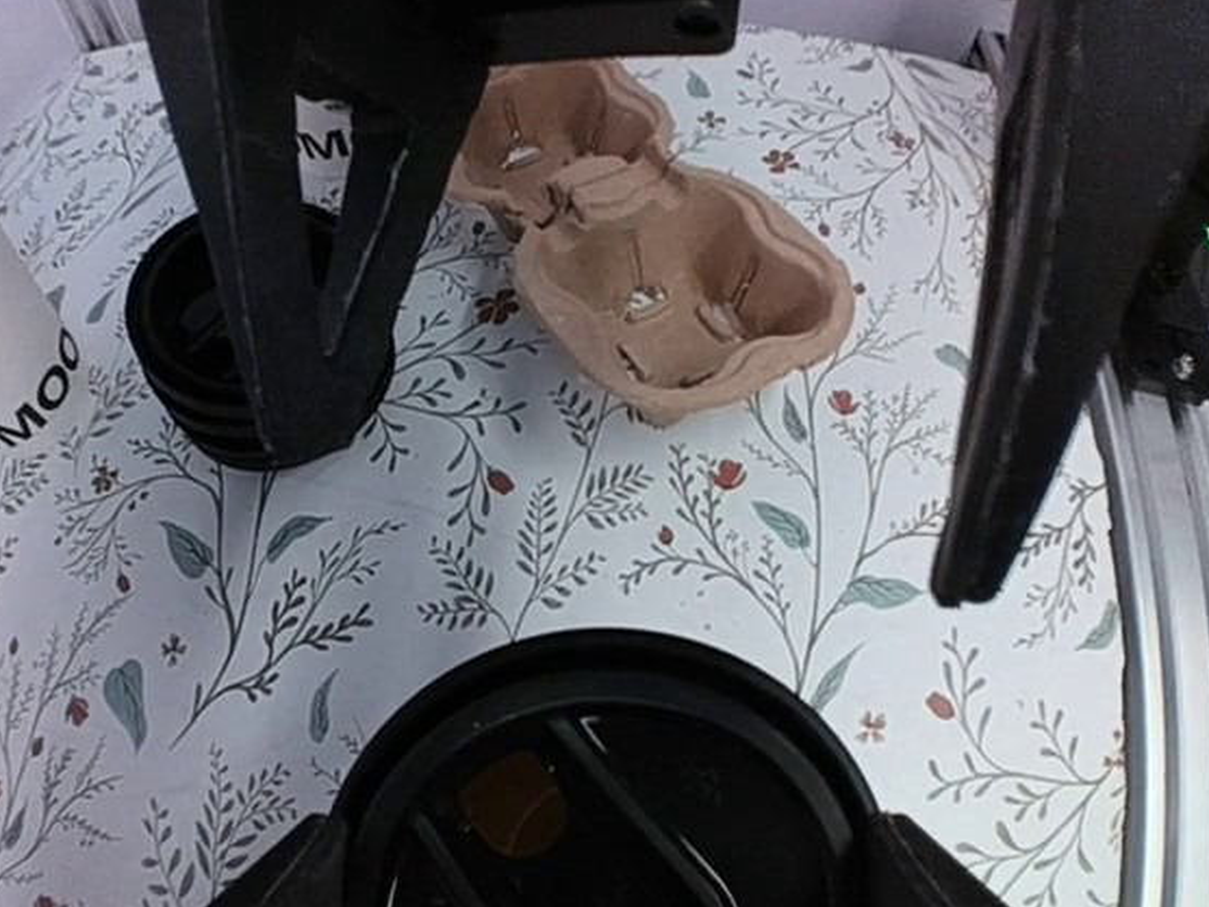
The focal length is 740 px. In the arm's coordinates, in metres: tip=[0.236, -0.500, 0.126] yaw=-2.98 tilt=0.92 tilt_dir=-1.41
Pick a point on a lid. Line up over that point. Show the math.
Lid: pixel (606, 821)
Where the gripper would land: (606, 858)
Offset right in the picture: about 0.000 m
Offset up in the picture: about 0.005 m
Picture right, in the arm's axes = (cos(yaw), sin(yaw)) = (cos(-2.98), sin(-2.98)) = (-0.987, -0.161)
Picture up, in the arm's axes = (-sin(yaw), cos(yaw)) = (0.161, -0.987)
Move = offset right * picture right + offset up * picture up = 0.000 * (-0.987, -0.161) + 0.005 * (0.161, -0.987) = (0.001, -0.005) m
Target = tip + move = (0.236, -0.500) + (0.001, -0.005) = (0.237, -0.505) m
Length of the move = sqrt(0.001^2 + (-0.005)^2) = 0.005 m
Already lined up (within 0.02 m)? 0.005 < 0.02, so yes
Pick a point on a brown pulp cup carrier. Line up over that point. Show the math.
Brown pulp cup carrier: pixel (676, 278)
Where the gripper would land: (606, 858)
Offset right in the picture: about 0.028 m
Offset up in the picture: about 0.213 m
Picture right, in the arm's axes = (cos(yaw), sin(yaw)) = (cos(-2.98), sin(-2.98)) = (-0.987, -0.161)
Picture up, in the arm's axes = (-sin(yaw), cos(yaw)) = (0.161, -0.987)
Move = offset right * picture right + offset up * picture up = 0.028 * (-0.987, -0.161) + 0.213 * (0.161, -0.987) = (0.007, -0.215) m
Target = tip + move = (0.236, -0.500) + (0.007, -0.215) = (0.243, -0.715) m
Length of the move = sqrt(0.007^2 + (-0.215)^2) = 0.215 m
Already lined up (within 0.02 m)? 0.215 >= 0.02, so no
